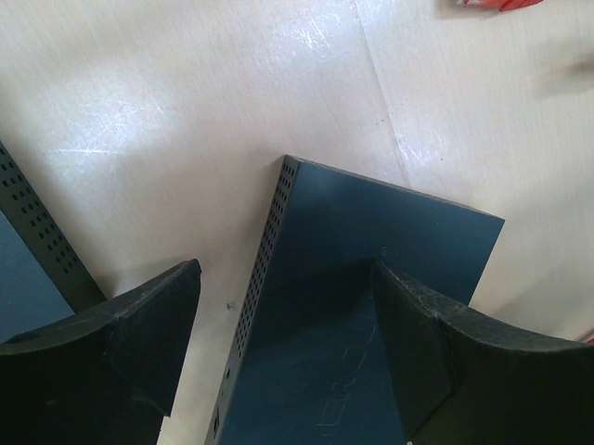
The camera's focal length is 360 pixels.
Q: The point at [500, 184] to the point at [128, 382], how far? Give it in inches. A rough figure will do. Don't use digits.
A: Seven inches
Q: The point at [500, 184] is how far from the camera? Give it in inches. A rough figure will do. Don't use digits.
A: Seven inches
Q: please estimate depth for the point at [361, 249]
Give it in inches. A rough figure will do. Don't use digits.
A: Six inches
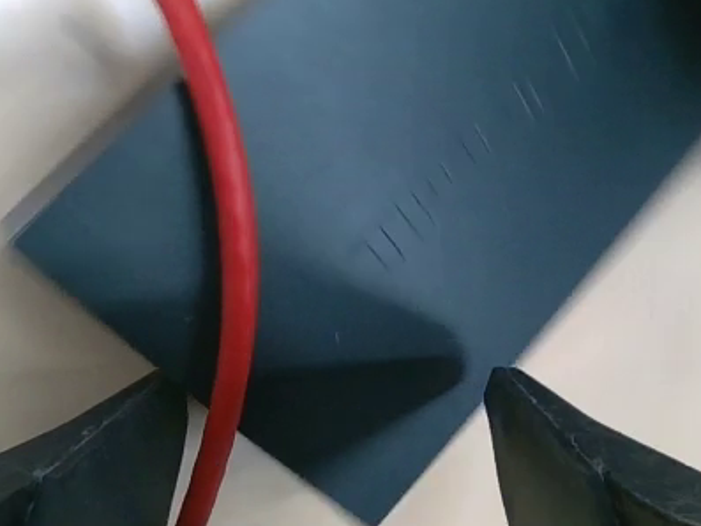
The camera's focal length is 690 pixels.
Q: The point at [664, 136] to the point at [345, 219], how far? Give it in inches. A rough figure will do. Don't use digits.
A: Three inches
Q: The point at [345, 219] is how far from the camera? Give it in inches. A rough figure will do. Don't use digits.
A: Five inches
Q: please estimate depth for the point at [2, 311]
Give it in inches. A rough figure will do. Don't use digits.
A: Five inches
